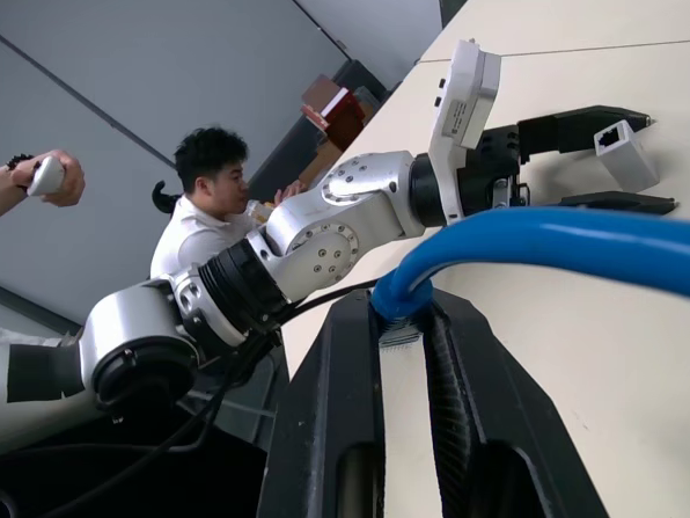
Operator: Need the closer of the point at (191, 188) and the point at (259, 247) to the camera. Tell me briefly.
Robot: The point at (259, 247), by the look of it.
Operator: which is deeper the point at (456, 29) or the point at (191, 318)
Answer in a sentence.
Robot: The more distant is the point at (456, 29).
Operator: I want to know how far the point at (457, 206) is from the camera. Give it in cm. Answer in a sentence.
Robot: Its depth is about 27.8 cm.
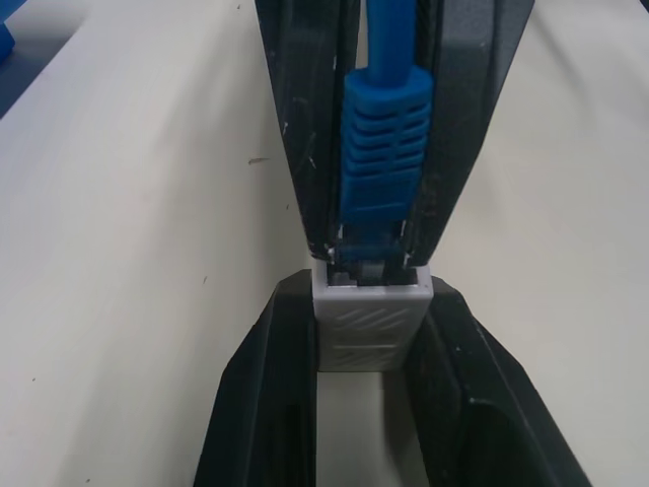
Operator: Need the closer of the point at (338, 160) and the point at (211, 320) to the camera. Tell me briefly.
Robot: The point at (338, 160), by the look of it.
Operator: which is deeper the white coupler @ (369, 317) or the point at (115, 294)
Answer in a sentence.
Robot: The more distant is the point at (115, 294).
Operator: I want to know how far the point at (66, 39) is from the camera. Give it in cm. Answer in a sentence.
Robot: Its depth is about 19.3 cm.
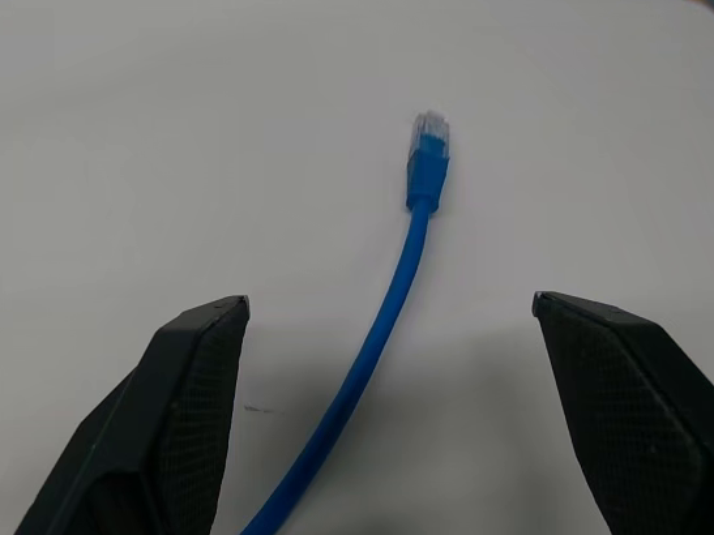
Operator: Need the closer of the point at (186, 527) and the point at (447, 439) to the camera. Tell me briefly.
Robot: The point at (186, 527), by the look of it.
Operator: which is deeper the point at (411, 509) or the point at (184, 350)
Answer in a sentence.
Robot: The more distant is the point at (411, 509).
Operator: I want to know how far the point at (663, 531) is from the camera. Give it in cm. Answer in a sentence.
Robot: Its depth is about 6.4 cm.
